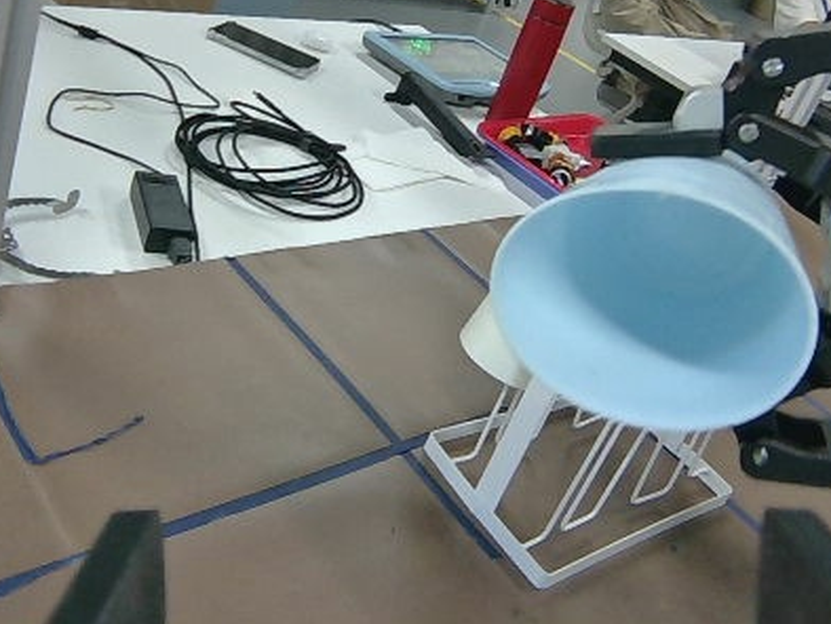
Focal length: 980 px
| the light blue cup left-right offset (m; positive means right) | 0.073 |
| fingertips to the light blue cup along approach axis (m) | 0.170 |
